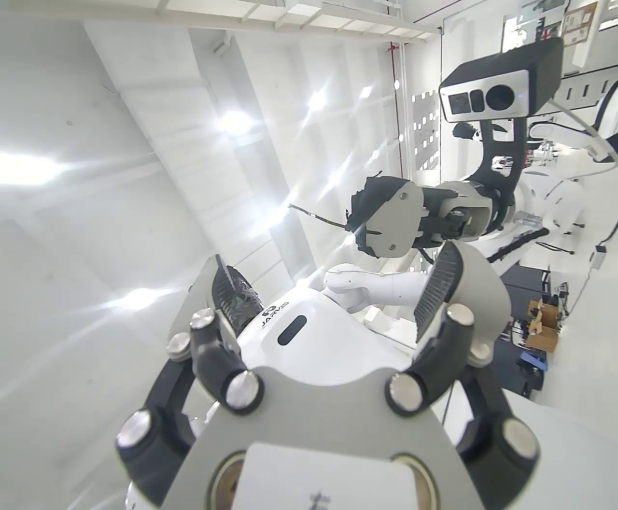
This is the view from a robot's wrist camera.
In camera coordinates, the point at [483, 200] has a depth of 20 cm.
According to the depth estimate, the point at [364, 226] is 19 cm from the camera.
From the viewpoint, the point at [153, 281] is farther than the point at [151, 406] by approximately 247 cm.
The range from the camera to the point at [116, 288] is 229 cm.
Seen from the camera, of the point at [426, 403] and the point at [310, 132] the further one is the point at [310, 132].
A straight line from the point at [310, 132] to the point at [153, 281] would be 338 cm long.
